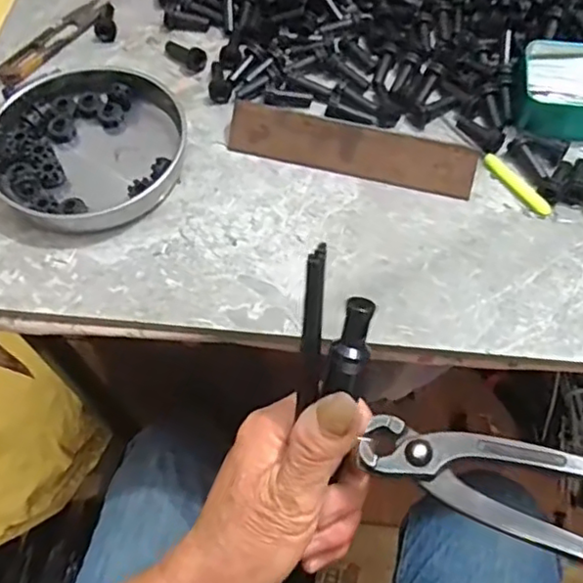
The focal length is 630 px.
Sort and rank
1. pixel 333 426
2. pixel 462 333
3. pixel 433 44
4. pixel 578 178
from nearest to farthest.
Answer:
pixel 333 426, pixel 462 333, pixel 578 178, pixel 433 44

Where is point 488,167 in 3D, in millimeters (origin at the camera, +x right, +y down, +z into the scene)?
(147, -92, 461)

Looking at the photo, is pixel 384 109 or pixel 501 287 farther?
pixel 384 109

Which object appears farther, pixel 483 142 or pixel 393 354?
pixel 483 142

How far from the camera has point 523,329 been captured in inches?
15.79

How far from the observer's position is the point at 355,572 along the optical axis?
1.056 metres

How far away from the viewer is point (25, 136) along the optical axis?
47.8 centimetres

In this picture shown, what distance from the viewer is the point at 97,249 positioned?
0.442 meters

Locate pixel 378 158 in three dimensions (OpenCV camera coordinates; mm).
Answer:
(63, -96, 452)

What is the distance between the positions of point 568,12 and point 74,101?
0.407m

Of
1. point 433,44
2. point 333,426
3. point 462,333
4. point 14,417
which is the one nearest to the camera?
point 333,426

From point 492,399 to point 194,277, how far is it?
0.944 metres

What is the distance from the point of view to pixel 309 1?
1.751 feet

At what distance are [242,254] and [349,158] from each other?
0.109 metres

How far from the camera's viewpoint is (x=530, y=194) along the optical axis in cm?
44.6

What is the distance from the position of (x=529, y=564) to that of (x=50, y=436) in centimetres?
61.5

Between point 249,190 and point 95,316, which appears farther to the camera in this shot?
point 249,190

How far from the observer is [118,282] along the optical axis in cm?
42.8

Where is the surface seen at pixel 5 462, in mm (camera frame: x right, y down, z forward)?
(-374, 223, 833)

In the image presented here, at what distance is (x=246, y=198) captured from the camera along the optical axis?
0.458 metres

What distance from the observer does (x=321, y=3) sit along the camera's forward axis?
537mm

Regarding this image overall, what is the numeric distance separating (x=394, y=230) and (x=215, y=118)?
0.171 metres

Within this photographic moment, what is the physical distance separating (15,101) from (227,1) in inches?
7.78
